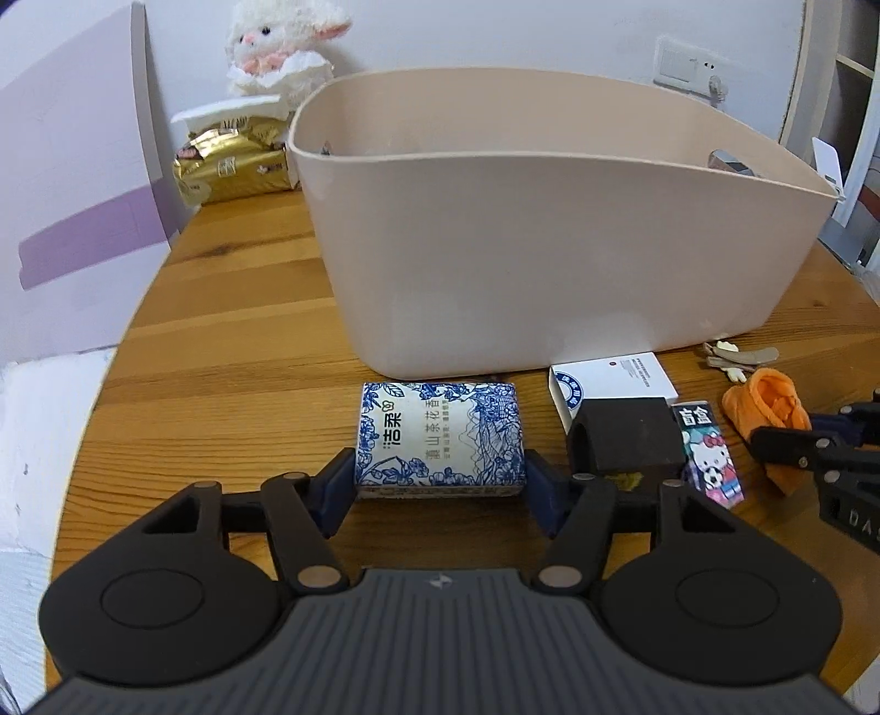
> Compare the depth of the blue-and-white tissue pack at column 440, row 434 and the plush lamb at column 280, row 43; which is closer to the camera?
the blue-and-white tissue pack
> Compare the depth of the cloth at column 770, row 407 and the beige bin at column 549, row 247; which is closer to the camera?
the beige bin
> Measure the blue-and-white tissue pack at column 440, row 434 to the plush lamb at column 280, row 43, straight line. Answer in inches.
about 18.3 inches
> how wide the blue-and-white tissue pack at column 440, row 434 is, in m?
about 0.059 metres
